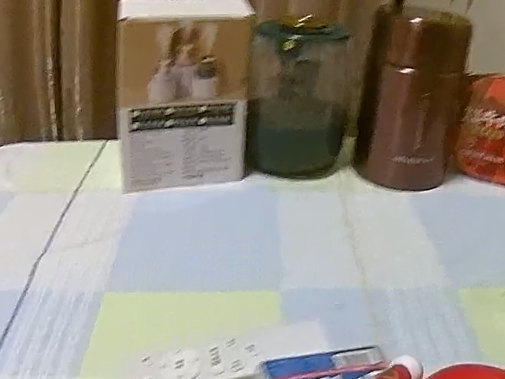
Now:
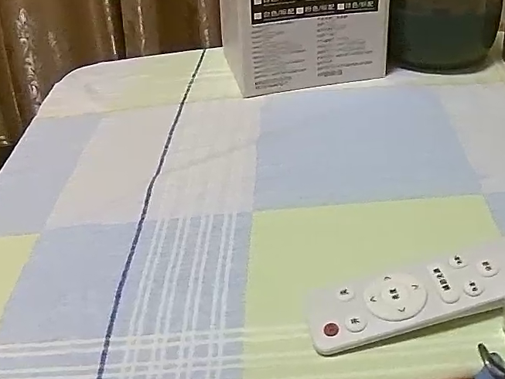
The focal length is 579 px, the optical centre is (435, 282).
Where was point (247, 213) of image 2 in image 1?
[99, 292]
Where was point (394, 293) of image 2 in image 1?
[179, 363]
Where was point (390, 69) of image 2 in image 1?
[246, 173]
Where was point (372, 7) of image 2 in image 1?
[228, 121]
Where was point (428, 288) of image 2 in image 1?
[204, 362]
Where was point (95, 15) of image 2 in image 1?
[38, 78]
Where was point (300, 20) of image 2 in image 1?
[169, 131]
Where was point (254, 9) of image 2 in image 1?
[132, 120]
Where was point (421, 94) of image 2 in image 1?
[263, 198]
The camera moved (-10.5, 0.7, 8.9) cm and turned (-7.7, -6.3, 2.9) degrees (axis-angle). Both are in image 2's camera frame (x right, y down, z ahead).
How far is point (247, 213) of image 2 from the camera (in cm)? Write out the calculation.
Match in image 1: (99, 292)
Lens distortion: too large to triangulate
Estimated depth ≈ 33.8 cm
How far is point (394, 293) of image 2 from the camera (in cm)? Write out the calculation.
Match in image 1: (179, 363)
Lens distortion: too large to triangulate
Estimated depth ≈ 27.9 cm
